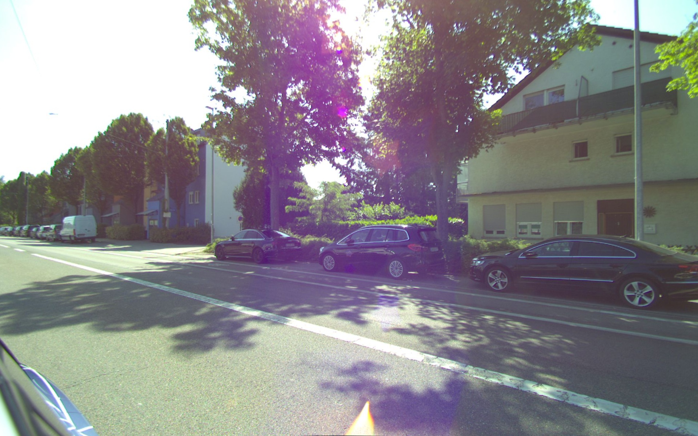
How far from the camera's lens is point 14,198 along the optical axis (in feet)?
232

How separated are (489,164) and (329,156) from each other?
28.9 ft

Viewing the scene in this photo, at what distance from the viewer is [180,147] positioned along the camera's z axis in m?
31.5

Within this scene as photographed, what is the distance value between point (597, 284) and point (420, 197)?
2861 cm

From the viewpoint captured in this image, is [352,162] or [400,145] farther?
[352,162]

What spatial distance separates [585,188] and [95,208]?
187 ft

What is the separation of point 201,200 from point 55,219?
43.5 meters

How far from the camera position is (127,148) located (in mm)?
37268

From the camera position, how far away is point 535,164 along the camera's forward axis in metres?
18.0

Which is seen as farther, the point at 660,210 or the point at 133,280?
the point at 660,210

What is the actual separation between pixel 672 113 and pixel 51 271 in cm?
2288

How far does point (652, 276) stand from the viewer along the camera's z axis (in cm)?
716

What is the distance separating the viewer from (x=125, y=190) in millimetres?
37690

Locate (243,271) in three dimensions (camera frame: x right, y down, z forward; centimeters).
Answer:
(-346, 185, 1251)

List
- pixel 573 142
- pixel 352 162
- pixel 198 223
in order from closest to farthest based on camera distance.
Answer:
pixel 573 142 → pixel 198 223 → pixel 352 162

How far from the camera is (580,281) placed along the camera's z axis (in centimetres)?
768

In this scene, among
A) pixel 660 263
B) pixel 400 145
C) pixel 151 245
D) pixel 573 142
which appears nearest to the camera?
pixel 660 263

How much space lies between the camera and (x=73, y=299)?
717 centimetres

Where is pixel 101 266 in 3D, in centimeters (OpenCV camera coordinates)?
(-874, 176, 1307)

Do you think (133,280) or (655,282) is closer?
(655,282)

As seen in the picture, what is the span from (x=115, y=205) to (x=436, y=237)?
44300 millimetres

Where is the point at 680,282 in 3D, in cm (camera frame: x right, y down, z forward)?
(625, 118, 673)

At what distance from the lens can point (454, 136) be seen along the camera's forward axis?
480 inches
